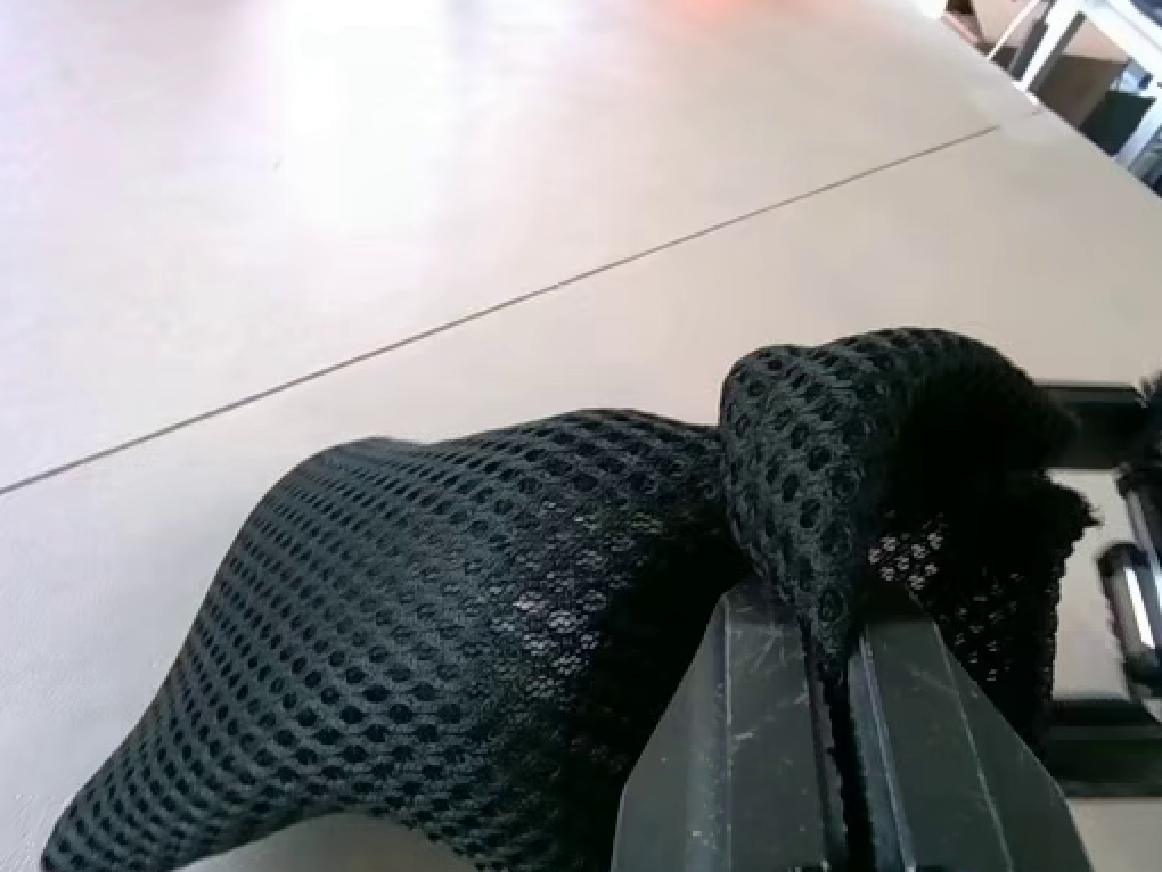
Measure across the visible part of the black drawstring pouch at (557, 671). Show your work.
Actual size ~ 13.9 cm
Edge pixels: (90, 779), (1067, 554)
Apparent size = sqrt((1067 - 90)**2 + (779 - 554)**2) = 1003 px
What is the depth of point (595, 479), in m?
0.09
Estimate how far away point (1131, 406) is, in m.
0.16
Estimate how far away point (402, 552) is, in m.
0.10
